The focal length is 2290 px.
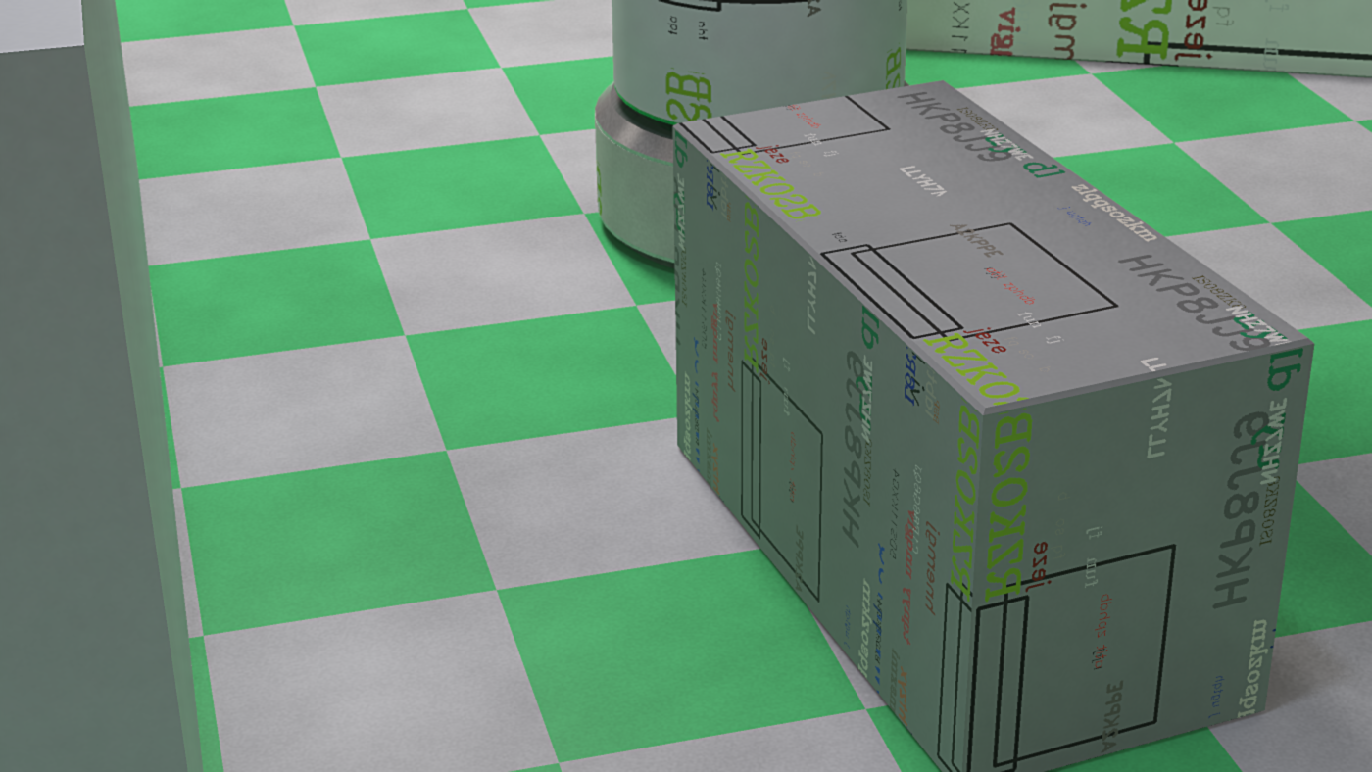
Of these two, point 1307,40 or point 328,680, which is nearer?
point 328,680

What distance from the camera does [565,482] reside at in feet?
1.60

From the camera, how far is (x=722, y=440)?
1.545 ft

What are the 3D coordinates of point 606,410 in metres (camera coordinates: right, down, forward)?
(-0.018, 0.005, 0.515)

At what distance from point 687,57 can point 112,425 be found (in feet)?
1.03

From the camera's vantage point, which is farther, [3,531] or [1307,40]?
[1307,40]

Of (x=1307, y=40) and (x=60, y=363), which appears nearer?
(x=60, y=363)

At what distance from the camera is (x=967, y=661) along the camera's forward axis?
1.246 ft

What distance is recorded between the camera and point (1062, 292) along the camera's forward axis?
393mm

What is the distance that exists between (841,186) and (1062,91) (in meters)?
0.27

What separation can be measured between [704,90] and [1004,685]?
0.693 ft

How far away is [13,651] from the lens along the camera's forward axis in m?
0.26

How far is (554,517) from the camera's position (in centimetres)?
47.5

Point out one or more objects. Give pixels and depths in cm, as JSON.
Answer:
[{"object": "box", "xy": [985, 424], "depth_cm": 35.8}]

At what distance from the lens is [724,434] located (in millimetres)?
469

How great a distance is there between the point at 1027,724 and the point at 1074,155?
282 millimetres

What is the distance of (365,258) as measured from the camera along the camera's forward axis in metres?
0.59

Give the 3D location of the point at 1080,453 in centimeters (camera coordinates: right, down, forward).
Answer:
(6.3, 1.1, 36.8)
